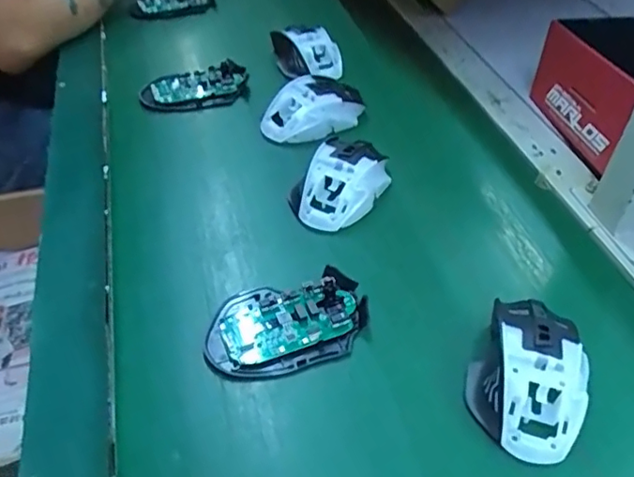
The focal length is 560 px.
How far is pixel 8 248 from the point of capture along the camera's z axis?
75.3cm

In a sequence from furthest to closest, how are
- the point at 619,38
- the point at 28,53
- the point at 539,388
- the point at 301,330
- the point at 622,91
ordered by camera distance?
the point at 28,53, the point at 619,38, the point at 622,91, the point at 301,330, the point at 539,388

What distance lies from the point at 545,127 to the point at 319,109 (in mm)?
245

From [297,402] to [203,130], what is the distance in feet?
1.047

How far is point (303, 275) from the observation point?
425 millimetres

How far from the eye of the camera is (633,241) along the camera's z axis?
0.472 m

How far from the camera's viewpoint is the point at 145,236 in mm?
479

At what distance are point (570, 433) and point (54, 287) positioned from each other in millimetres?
361

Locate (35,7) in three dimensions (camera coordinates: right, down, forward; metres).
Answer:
(-0.325, -0.266, 0.647)

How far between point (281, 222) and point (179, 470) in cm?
21.5

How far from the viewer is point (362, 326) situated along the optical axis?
40.3 cm

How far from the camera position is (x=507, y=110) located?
0.617 m

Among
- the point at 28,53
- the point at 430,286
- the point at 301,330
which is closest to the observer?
the point at 301,330

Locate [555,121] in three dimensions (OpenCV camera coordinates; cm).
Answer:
(25.2, -12.3, 59.4)

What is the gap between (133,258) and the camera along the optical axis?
46.1 centimetres

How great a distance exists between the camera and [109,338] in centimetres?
40.5

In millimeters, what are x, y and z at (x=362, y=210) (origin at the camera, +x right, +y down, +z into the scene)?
(39, -24, 481)

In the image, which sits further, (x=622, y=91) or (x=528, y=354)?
(x=622, y=91)

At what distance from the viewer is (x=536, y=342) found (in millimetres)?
360

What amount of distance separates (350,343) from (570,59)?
1.233 ft

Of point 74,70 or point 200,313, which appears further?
point 74,70

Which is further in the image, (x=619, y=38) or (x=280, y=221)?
(x=619, y=38)

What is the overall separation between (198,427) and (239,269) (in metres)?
0.133
